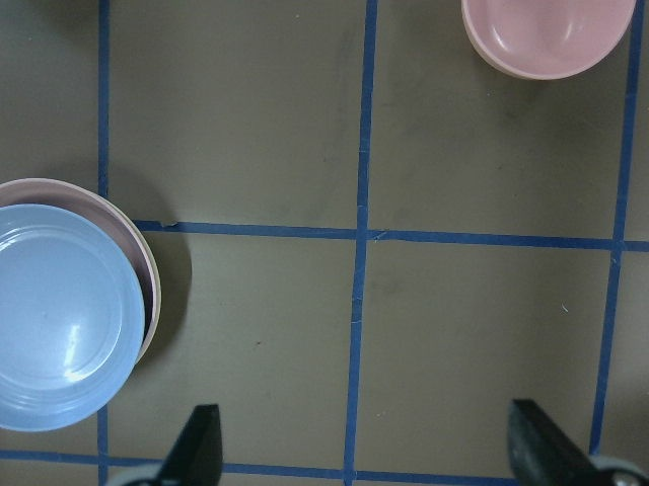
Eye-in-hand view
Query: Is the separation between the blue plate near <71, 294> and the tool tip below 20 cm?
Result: no
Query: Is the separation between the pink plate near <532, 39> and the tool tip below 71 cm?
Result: yes
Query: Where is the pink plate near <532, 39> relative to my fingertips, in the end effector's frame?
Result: right 17.0 cm; up 20.8 cm; forward 28.2 cm
